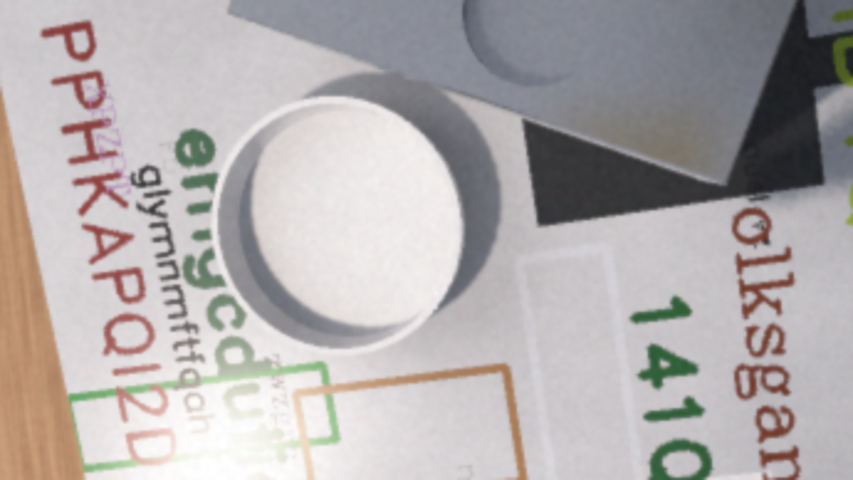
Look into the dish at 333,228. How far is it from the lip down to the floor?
1.1 cm.
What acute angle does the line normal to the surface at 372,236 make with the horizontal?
90°.
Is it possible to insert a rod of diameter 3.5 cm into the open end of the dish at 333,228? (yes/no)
Yes.
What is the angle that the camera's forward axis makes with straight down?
13°.
